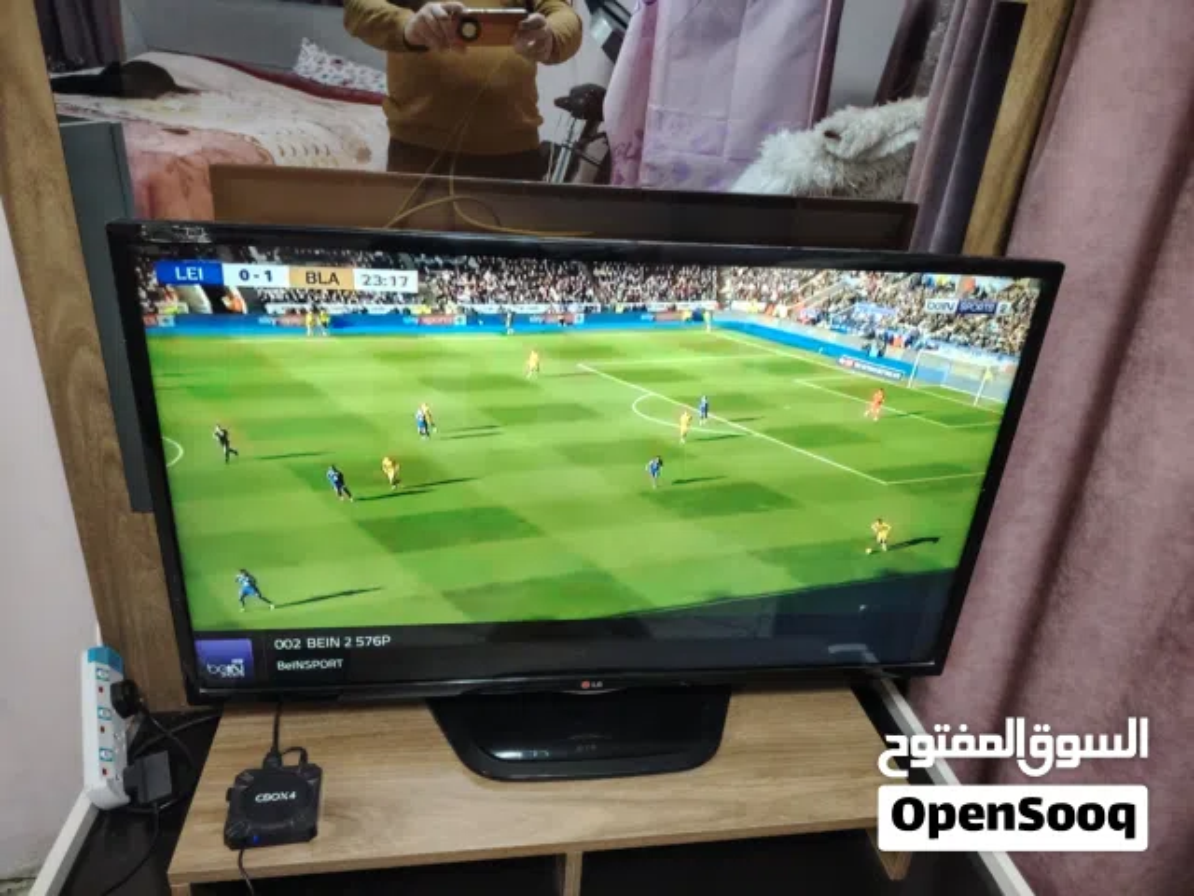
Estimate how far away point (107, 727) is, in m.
1.088
